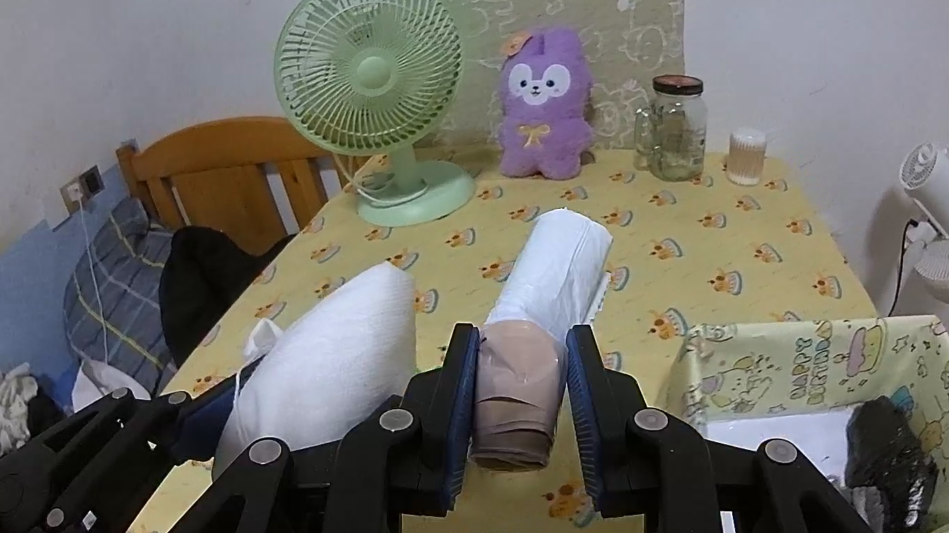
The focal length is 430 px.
Question: Does the width of the purple plush exceed 5 cm? (Y/N)
Answer: Y

Question: How much is the width of the plastic-wrapped roll located at [553, 288], in cm? Answer in a sentence.
Answer: It's about 2.3 cm across.

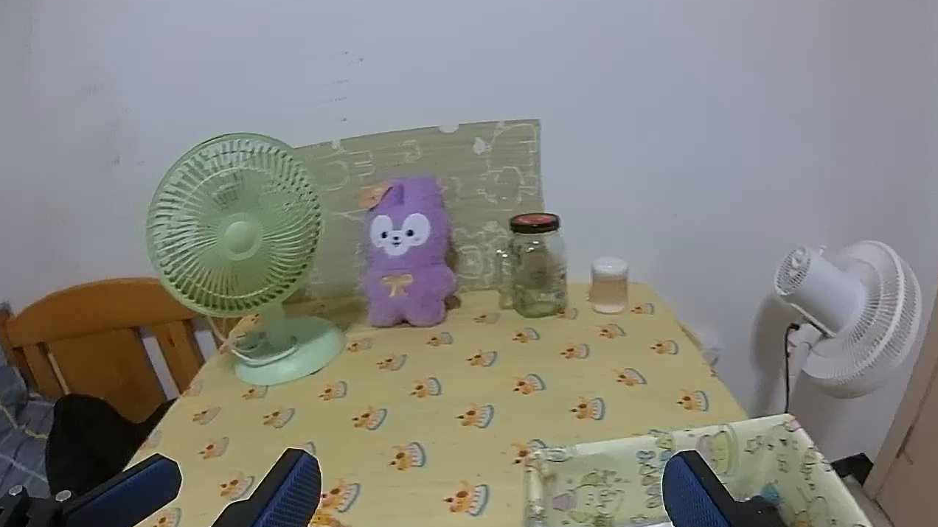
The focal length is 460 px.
Question: Does the width of the purple plush toy exceed 22 cm? (Y/N)
Answer: N

